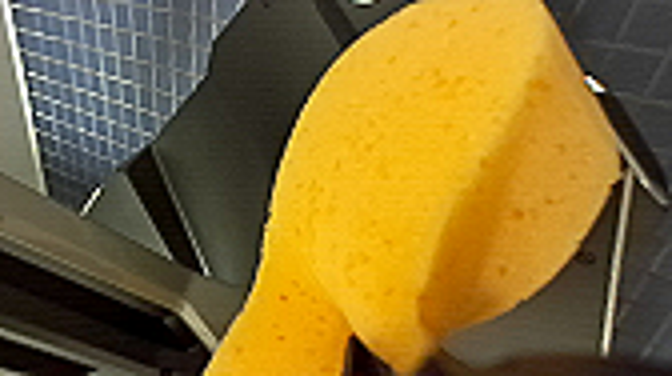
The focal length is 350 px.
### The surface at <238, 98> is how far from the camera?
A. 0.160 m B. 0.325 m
B.

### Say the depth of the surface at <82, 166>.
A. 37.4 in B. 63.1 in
A.

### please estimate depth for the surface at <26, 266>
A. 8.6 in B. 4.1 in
A.

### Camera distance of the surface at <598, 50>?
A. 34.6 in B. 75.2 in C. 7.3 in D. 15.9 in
D.

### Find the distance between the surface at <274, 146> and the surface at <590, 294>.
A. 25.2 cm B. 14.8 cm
A.

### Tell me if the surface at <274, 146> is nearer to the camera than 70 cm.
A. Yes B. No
A.

